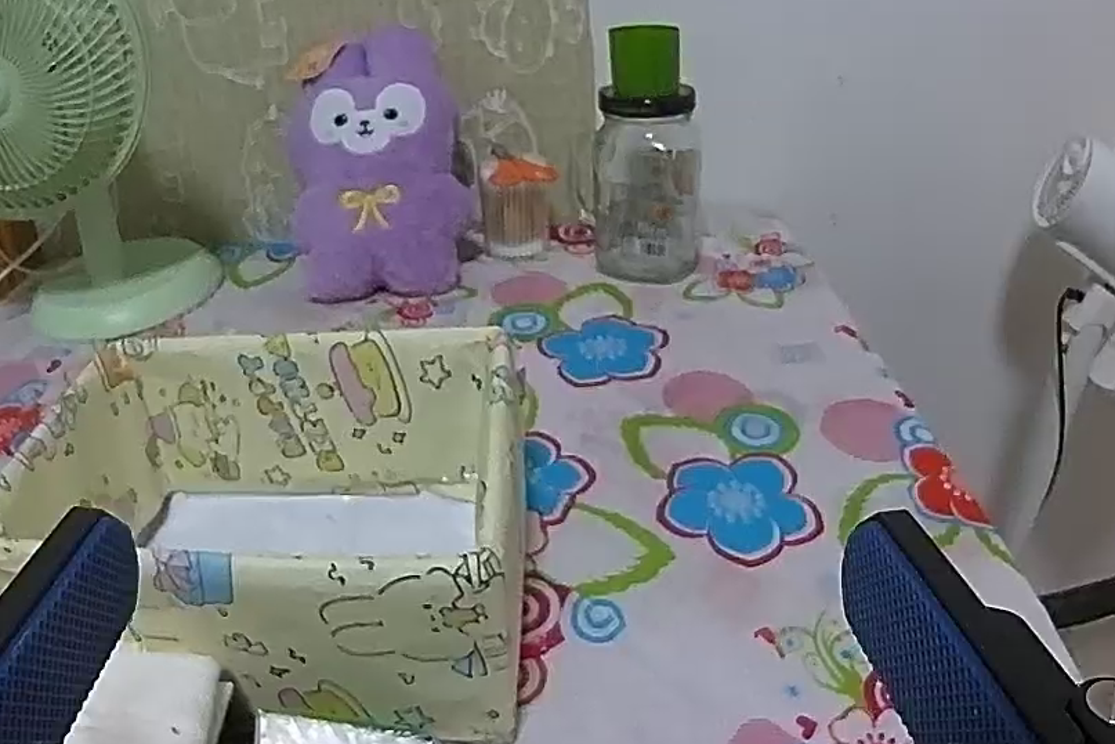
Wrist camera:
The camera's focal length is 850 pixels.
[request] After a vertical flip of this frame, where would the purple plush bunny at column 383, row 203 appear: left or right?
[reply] Left.
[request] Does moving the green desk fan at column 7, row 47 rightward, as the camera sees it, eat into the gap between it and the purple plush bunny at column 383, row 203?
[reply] Yes.
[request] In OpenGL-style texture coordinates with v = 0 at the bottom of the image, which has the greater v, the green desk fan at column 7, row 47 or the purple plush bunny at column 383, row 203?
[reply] The green desk fan.
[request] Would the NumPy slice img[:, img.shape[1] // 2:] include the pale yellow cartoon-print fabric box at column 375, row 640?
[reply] No.
